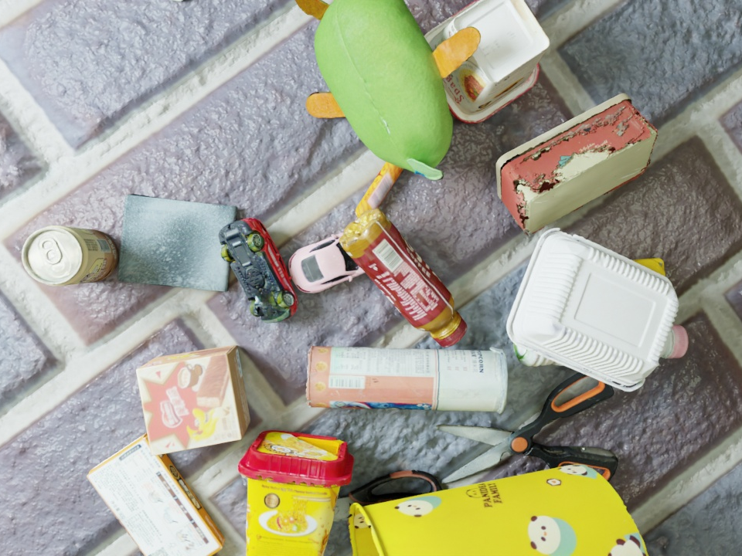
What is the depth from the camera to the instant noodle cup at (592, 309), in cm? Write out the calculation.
Edges: (520, 283), (672, 344)
Actual span across the line of sight ≈ 17.4 cm
Span in the image = √((672 − 520)² + (344 − 283)²) = 164 px
Focal length ≈ 710 px
Depth = focal length × actual span / span in the image = 710 × 17.4 / 164 = 75.3 cm
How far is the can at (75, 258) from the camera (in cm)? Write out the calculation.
Edges: (21, 255), (118, 255)
Actual span across the line of sight ≈ 9.8 cm
Span in the image = 118 − 21 = 97 px
Depth = focal length × actual span / span in the image = 710 × 9.8 / 97 = 71.7 cm
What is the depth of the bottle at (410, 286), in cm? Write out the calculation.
Edges: (353, 221), (459, 340)
Actual span across the line of sight ≈ 17.5 cm
Span in the image = √((459 − 353)² + (340 − 221)²) = 159 px
Depth = focal length × actual span / span in the image = 710 × 17.5 / 159 = 78.1 cm
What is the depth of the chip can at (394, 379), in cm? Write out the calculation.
Edges: (307, 378), (507, 381)
Actual span across the line of sight ≈ 22.0 cm
Span in the image = √((507 − 307)² + (381 − 378)²) = 200 px
Depth = focal length × actual span / span in the image = 710 × 22.0 / 200 = 78.1 cm
